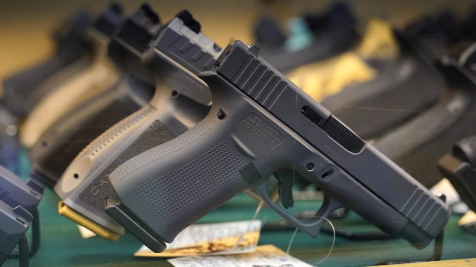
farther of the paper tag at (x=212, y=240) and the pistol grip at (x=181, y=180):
paper tag
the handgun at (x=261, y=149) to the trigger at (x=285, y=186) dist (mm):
38
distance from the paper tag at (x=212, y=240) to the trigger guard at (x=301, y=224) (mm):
76
